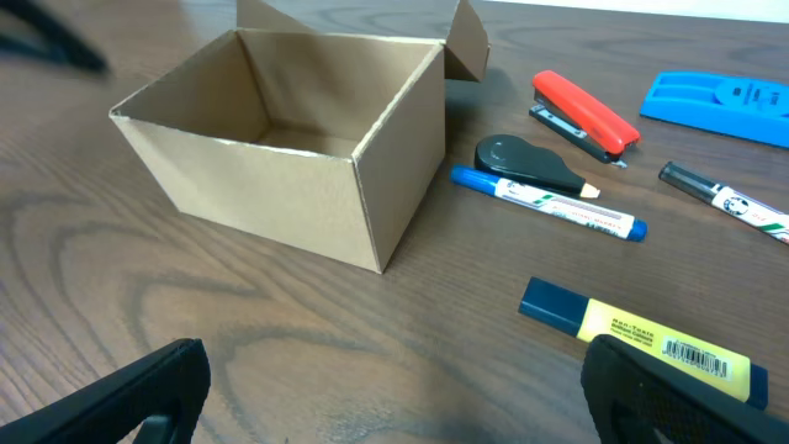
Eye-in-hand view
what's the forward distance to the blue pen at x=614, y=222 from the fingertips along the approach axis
16.8 cm along the approach axis.
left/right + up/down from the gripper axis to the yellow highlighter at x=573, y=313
Go 10.0 cm right and 6.7 cm down.
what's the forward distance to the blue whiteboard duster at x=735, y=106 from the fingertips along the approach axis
24.8 cm along the approach axis.
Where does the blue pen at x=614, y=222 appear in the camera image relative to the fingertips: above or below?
In the camera image, the blue pen at x=614, y=222 is above the fingertips.
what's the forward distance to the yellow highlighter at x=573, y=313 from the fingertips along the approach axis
10.7 cm along the approach axis.
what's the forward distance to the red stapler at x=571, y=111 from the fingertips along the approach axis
26.2 cm along the approach axis.
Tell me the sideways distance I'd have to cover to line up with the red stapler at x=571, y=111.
Should be 14.6 cm right.
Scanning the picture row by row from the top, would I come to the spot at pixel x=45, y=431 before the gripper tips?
No.
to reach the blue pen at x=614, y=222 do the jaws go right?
Yes
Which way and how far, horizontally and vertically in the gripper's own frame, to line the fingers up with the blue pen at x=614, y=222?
It's 14.7 cm right and 3.9 cm down in the gripper's frame.
